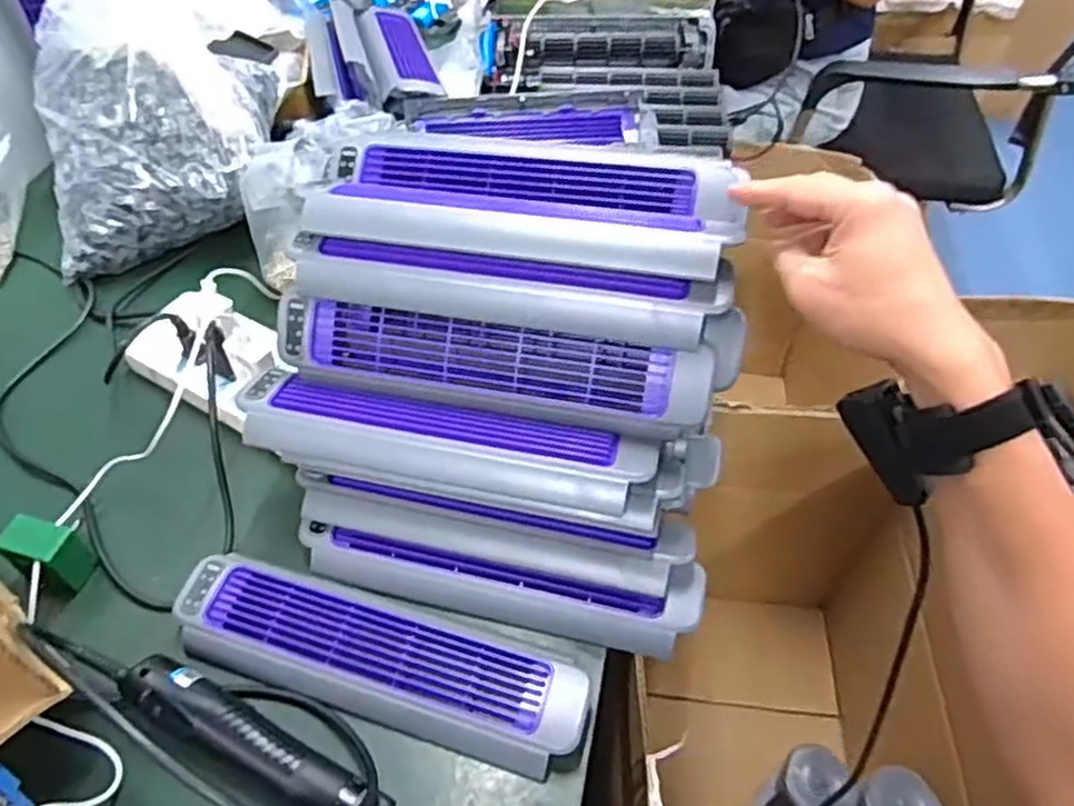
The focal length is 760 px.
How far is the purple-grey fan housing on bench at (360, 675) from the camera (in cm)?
53.8
